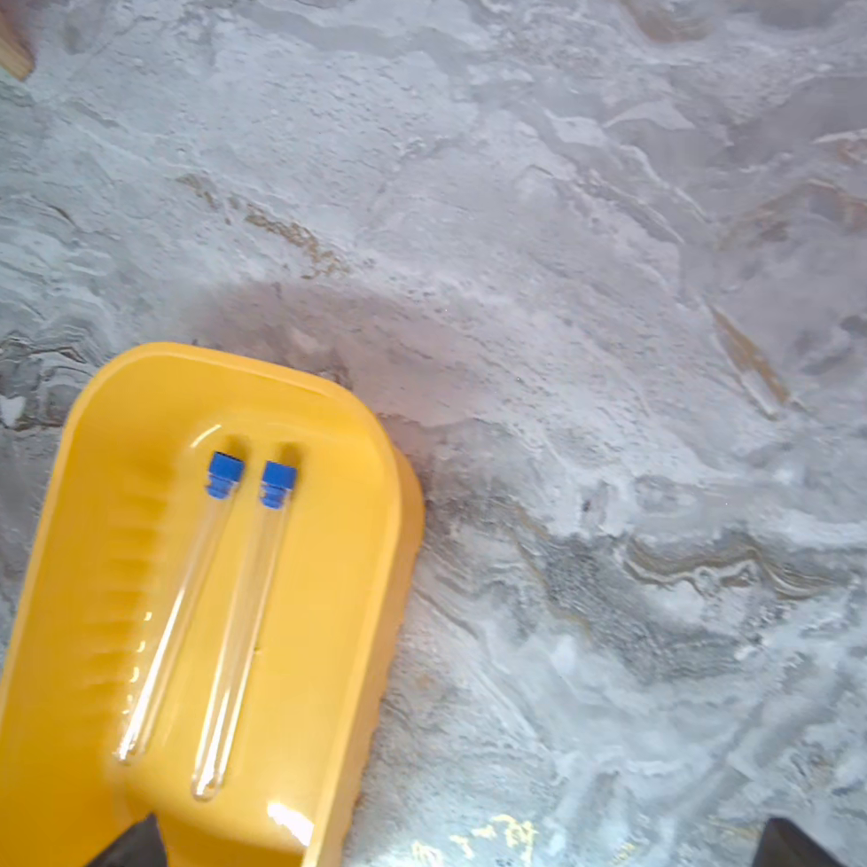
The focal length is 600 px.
[request] Which side edge of the image, right or left, would the test tube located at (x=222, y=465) reach if pushed sideways along the longest route out?
[reply] right
[request] Suppose I mirror this picture across its vertical axis. Would the blue cap located at (x=276, y=476) then appear on the right or left?
[reply] right
